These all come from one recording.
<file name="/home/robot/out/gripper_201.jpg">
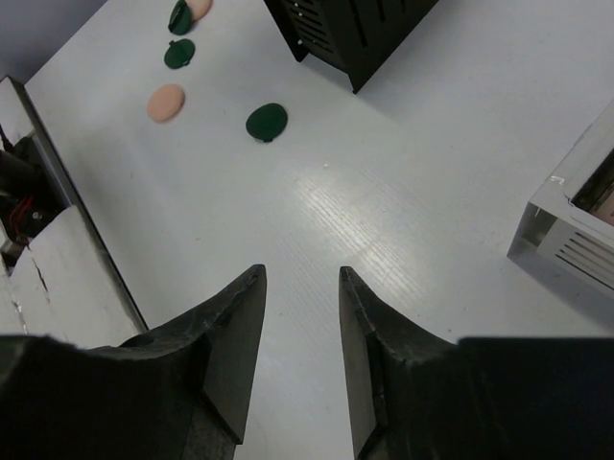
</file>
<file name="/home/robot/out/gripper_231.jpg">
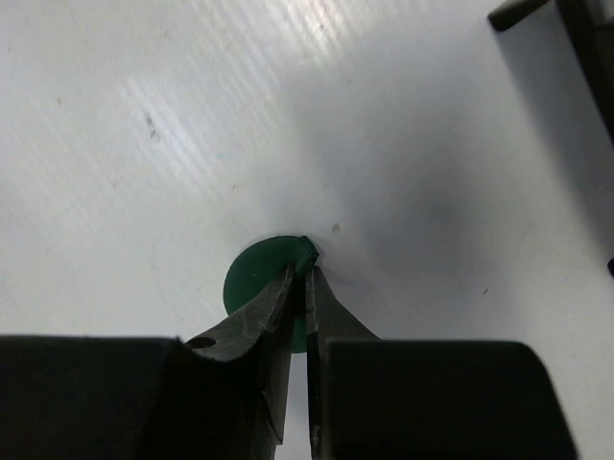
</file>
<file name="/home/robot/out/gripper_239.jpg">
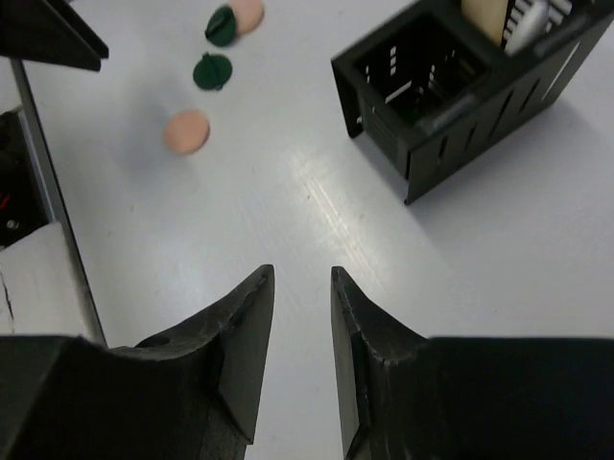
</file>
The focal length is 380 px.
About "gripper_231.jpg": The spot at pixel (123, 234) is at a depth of 15.1 centimetres.
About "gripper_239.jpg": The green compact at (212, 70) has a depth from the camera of 48.6 centimetres.
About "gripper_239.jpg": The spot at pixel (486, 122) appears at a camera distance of 31.1 centimetres.
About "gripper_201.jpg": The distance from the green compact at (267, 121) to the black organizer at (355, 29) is 15.2 centimetres.
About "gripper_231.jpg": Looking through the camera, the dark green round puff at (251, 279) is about 14.9 centimetres away.
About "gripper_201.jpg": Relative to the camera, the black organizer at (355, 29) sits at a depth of 37.2 centimetres.
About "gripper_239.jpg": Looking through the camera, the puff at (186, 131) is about 47.1 centimetres away.
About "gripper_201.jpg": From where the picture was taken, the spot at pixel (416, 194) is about 37.5 centimetres away.
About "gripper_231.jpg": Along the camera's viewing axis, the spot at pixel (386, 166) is 13.2 centimetres out.
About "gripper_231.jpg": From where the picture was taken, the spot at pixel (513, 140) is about 12.5 centimetres away.
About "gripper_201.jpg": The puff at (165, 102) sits 54.8 centimetres from the camera.
